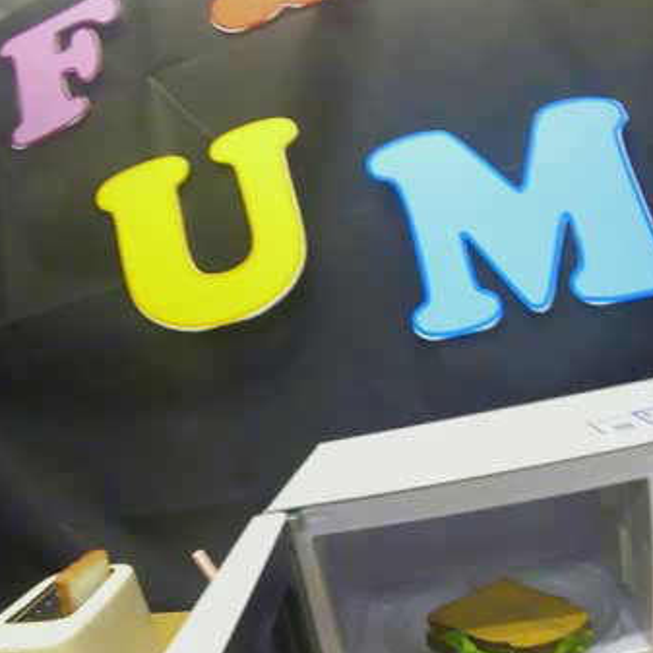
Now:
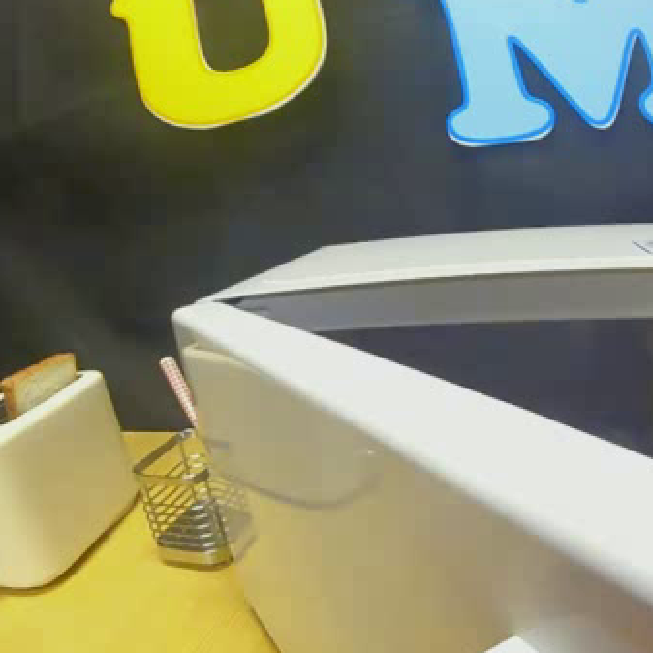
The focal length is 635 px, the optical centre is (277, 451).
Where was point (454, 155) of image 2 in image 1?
[419, 348]
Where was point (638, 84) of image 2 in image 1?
[569, 266]
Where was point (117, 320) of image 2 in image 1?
[112, 511]
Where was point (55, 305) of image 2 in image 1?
[47, 495]
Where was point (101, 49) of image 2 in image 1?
[86, 240]
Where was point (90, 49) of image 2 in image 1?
[74, 238]
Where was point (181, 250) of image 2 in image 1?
[174, 443]
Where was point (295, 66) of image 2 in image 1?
[277, 271]
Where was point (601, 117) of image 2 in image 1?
[540, 301]
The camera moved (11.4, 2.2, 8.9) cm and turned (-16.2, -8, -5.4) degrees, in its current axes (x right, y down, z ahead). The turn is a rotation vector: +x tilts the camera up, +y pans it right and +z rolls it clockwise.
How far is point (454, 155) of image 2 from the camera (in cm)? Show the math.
In image 1: (419, 348)
Lens distortion: too large to triangulate
Depth ≈ 57.9 cm
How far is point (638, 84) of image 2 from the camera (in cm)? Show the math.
In image 1: (569, 266)
Lens distortion: too large to triangulate
Depth ≈ 44.5 cm
